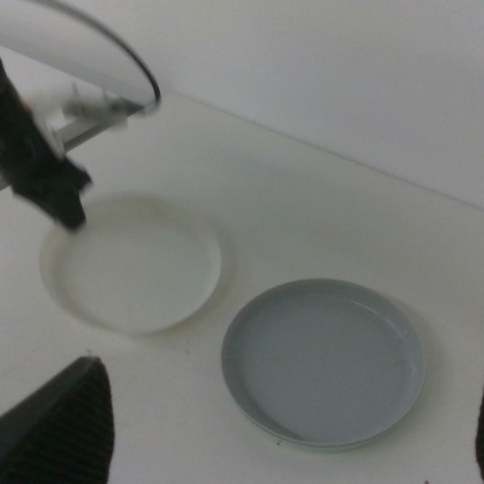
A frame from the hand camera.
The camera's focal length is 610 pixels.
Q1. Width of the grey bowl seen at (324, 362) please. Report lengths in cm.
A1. about 18.4 cm

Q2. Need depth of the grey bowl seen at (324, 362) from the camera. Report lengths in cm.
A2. about 56.3 cm

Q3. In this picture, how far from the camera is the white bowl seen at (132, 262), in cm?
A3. about 67.3 cm

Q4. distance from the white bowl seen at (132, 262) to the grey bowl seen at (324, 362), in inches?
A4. about 9.7 in

